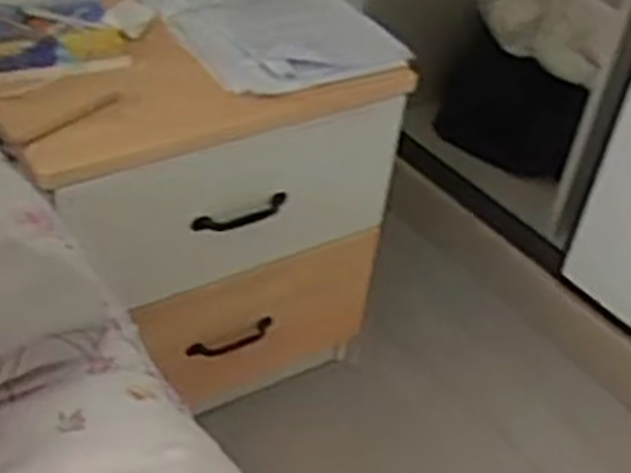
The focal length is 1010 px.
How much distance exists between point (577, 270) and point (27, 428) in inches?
39.06

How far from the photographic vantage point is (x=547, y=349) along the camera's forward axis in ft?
5.114

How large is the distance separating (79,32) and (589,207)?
0.751m

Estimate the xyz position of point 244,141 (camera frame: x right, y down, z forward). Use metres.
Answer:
(-0.077, -0.103, 1.093)

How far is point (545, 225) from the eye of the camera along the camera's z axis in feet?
5.629

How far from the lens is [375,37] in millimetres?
1244

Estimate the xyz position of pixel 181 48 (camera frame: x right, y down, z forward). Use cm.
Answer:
(-15.2, -21.3, 114.7)

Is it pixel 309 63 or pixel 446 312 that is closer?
pixel 309 63

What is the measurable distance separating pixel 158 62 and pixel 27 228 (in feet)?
1.008

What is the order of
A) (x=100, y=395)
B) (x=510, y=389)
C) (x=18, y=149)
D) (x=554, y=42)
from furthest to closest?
(x=554, y=42) > (x=510, y=389) > (x=18, y=149) > (x=100, y=395)

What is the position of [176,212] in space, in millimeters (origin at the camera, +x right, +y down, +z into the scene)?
(-150, -26, 1089)

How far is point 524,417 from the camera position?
1.519m

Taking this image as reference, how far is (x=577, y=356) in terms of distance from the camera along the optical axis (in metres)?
1.563

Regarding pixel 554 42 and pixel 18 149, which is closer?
pixel 18 149

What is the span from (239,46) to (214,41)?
29mm

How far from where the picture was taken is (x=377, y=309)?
1.534 meters

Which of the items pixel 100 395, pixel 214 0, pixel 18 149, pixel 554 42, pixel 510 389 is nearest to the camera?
pixel 100 395

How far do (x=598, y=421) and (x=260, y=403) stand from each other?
510 mm

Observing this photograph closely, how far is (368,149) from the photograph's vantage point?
3.988ft

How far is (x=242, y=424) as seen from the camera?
1.424m

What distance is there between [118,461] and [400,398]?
817 mm

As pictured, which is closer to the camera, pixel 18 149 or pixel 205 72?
pixel 18 149

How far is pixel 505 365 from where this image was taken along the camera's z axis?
1.537m
